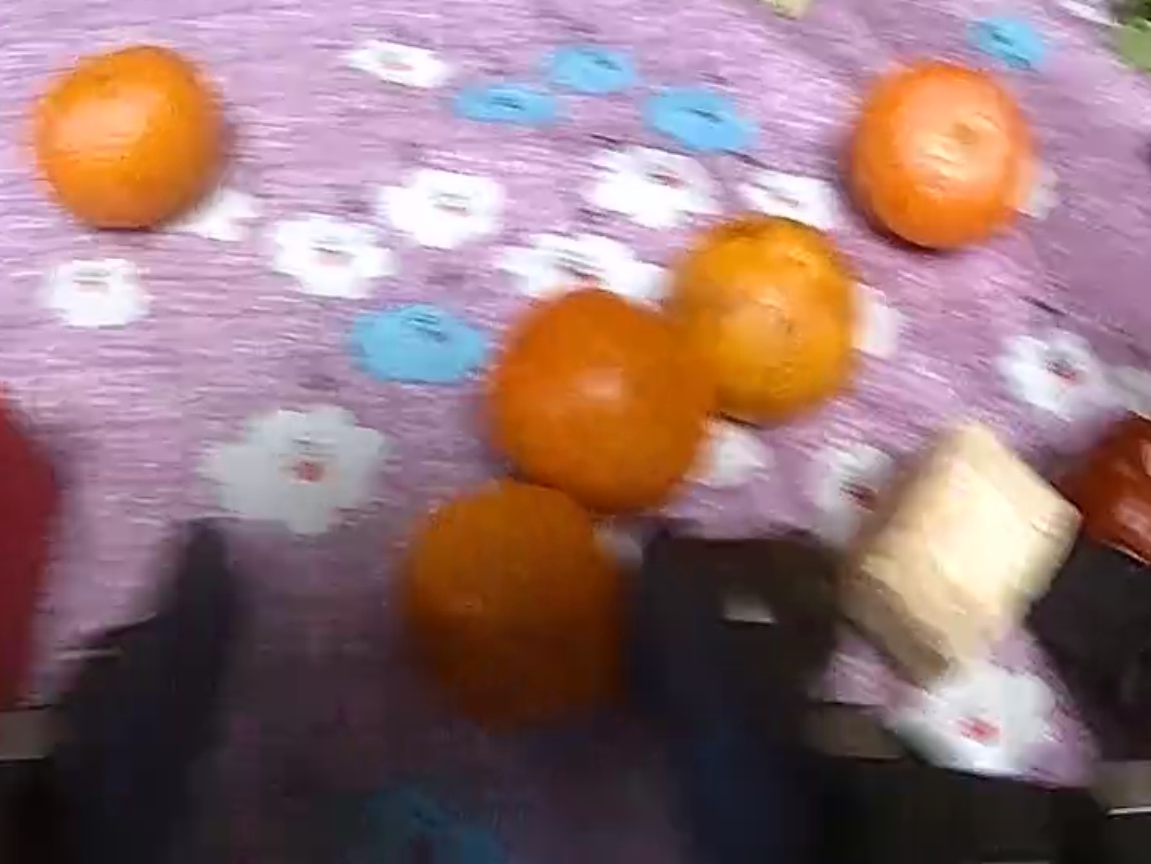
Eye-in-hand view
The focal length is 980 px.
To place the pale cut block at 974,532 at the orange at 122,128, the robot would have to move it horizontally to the left in the image.
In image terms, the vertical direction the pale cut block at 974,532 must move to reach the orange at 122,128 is up.
